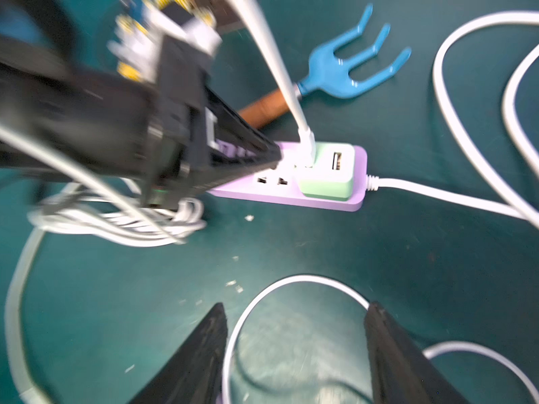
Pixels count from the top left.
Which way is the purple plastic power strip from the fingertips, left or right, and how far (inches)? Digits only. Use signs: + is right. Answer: -1.7
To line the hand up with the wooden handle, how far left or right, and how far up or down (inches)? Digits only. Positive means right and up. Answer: [-1.0, 2.1]
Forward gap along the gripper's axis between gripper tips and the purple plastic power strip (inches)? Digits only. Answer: 4.9
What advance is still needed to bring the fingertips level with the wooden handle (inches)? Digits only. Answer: 7.4
